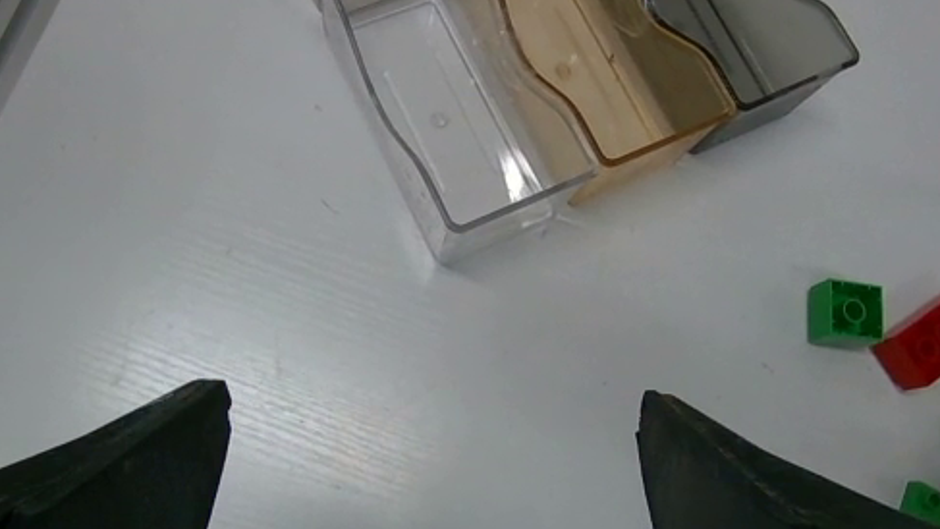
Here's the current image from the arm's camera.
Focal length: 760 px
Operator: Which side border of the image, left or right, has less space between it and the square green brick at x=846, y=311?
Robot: right
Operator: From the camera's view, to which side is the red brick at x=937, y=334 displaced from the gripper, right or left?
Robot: right
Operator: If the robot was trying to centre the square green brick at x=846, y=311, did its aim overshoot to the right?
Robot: no
